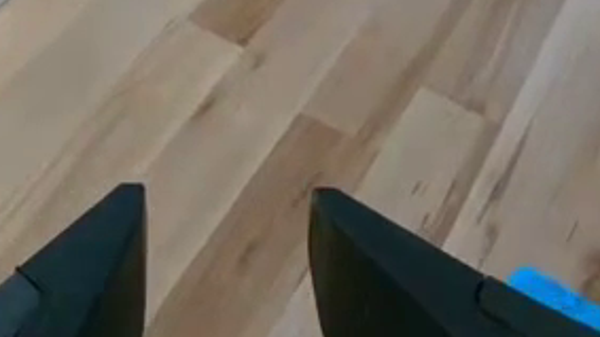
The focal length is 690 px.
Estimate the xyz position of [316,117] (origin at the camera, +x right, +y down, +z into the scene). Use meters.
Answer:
(0.007, -0.026, 0.356)

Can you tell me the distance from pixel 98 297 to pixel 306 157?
27.6 centimetres

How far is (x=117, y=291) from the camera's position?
0.078 meters

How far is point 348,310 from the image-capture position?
0.092 m

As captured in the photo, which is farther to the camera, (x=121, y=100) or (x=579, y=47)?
(x=579, y=47)

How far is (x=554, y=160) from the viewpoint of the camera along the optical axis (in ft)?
1.198

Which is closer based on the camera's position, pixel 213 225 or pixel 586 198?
pixel 213 225

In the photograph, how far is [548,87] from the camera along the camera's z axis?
0.389 meters

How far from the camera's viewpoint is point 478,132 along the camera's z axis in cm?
36.7

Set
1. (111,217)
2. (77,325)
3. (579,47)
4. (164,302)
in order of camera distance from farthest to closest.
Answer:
(579,47) > (164,302) > (111,217) > (77,325)

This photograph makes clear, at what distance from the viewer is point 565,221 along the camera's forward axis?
13.65 inches

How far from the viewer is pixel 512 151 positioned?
36.3 cm

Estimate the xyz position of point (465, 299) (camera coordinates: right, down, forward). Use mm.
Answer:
(16, 13, 75)

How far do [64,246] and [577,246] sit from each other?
30.3 cm

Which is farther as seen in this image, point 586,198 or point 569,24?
point 569,24

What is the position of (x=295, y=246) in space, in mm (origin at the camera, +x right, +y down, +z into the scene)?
(-3, 35, 317)

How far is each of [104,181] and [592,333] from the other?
0.273 m

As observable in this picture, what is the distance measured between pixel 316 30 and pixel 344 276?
12.11 inches

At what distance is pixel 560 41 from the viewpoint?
0.409 m

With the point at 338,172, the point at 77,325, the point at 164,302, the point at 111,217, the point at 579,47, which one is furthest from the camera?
the point at 579,47

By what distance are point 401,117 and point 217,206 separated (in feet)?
0.356

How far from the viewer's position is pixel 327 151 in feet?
1.135
